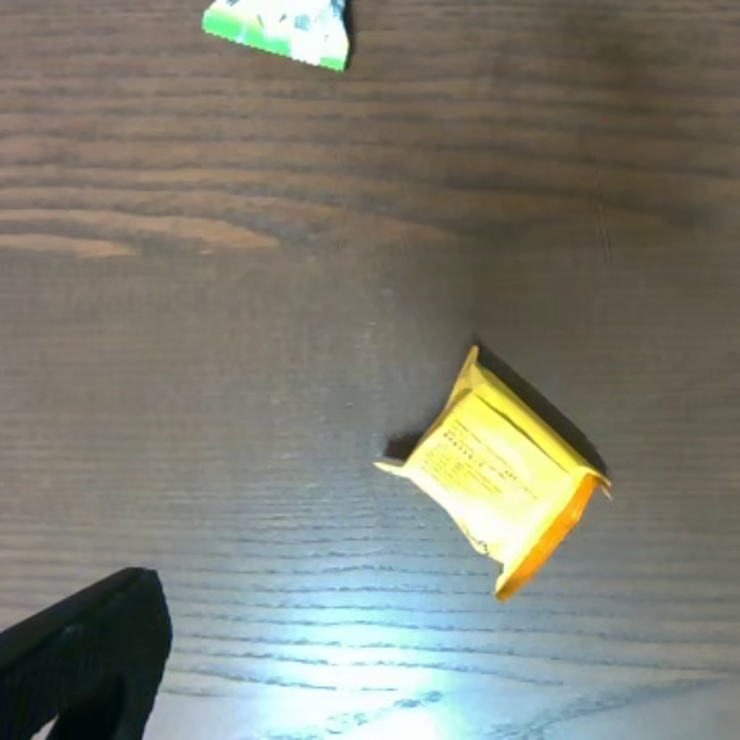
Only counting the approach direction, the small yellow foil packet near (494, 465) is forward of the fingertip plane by 5.2 in.
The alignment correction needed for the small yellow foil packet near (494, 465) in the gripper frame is 0.4 in to the right and 2.5 in down.
